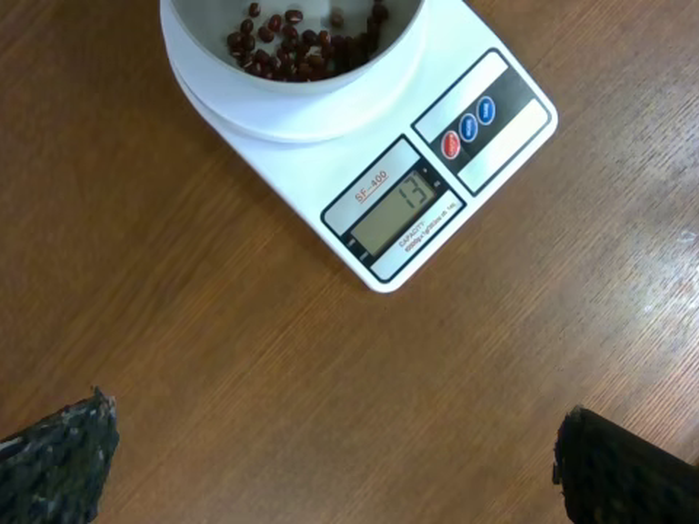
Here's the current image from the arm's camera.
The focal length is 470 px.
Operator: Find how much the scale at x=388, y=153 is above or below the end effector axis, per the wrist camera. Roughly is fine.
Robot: up: 1 cm
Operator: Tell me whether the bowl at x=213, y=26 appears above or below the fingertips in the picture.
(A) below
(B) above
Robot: B
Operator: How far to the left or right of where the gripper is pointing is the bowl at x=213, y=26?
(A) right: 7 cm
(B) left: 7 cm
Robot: B
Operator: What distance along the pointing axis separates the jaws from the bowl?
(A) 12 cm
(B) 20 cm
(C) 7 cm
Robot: B
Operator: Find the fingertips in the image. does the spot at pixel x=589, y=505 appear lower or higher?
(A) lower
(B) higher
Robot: A
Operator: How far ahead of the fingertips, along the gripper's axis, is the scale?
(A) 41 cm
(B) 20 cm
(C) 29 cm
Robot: B
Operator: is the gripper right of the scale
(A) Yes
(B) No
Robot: B
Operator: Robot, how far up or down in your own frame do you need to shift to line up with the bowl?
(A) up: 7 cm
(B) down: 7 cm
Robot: A
